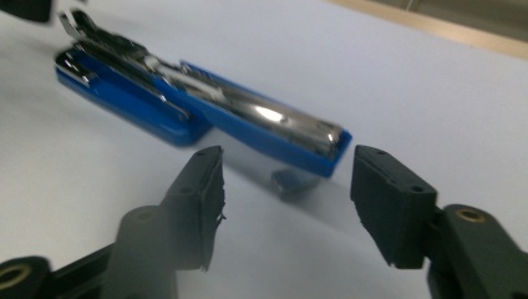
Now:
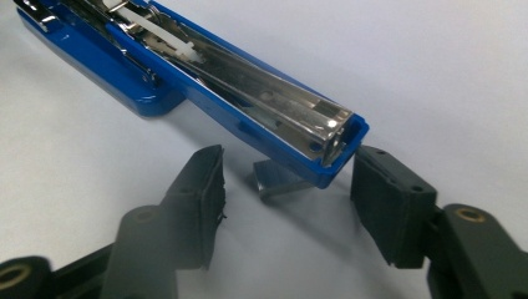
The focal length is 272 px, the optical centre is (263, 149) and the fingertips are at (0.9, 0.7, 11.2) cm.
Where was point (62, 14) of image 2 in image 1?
[103, 74]
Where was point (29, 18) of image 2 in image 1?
[68, 76]
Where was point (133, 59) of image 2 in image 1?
[172, 104]
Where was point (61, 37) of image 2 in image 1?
[102, 91]
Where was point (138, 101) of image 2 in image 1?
[175, 134]
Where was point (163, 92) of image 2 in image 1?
[194, 127]
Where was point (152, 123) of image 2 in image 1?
[184, 151]
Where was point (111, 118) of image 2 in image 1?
[149, 148]
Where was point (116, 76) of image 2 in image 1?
[154, 118]
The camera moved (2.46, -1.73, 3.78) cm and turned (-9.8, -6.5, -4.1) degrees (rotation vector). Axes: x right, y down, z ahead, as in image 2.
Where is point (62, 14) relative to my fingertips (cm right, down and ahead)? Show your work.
Match in image 1: (103, 74)
Lens distortion: small
Without the rotation = (103, 74) rotated by (9.8, 6.5, 4.1) degrees = (141, 16)
Parallax in x = 141 - 62 = 79 px
Pixels from centre = 141 - 263 = -122 px
Depth = (focal length * move right - pixels from centre * move ahead) / parallax = (272 * 2.46 - (-122) * 3.78) / 79 = (669.12 - (-461.16)) / 79 = 1130.28 / 79 = 14.3 cm
Right of the camera: about -10.7 cm
Down from the camera: about -7.2 cm
From the fingertips = (right, down, depth) - fingertips = (-10.7, -7.2, 14.3) - (0.9, 0.7, 11.2) = (-11.6, -7.9, 3.1) cm
Between the fingers? no
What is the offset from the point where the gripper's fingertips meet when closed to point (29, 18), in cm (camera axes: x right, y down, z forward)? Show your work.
Match in image 1: (68, 76)
Lens distortion: small
Without the rotation = (68, 76) rotated by (9.8, 6.5, 4.1) degrees = (108, 18)
Parallax in x = 108 - 29 = 79 px
Pixels from centre = 108 - 263 = -155 px
Depth = (focal length * move right - pixels from centre * move ahead) / parallax = (272 * 2.46 - (-155) * 3.78) / 79 = (669.12 - (-585.9)) / 79 = 1255.02 / 79 = 15.9 cm
Right of the camera = (x - centre x) * depth / focal length = (29 - 263) * 15.9 / 272 = -13.7 cm
Down from the camera = (y - centre y) * depth / focal length = (18 - 149) * 15.9 / 272 = -7.7 cm
From the fingertips = (right, down, depth) - fingertips = (-13.7, -7.7, 15.9) - (0.9, 0.7, 11.2) = (-14.6, -8.4, 4.7) cm
Between the fingers? no
